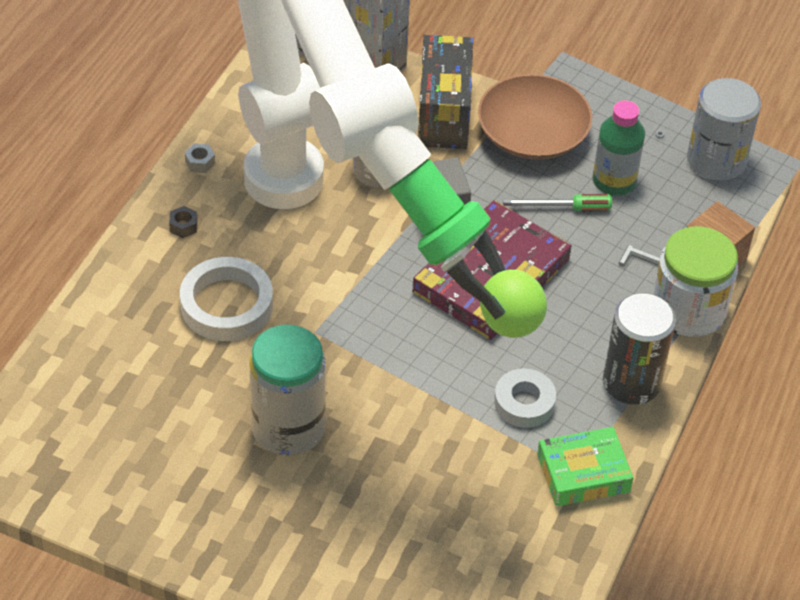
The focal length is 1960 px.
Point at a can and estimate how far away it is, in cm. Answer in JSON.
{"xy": [723, 129], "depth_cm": 233.2}
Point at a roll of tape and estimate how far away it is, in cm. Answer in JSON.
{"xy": [525, 411], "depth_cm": 214.7}
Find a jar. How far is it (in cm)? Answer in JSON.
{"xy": [697, 279], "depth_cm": 216.9}
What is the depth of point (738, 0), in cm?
399.2
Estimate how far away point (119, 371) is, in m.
2.19
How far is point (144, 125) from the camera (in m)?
3.71
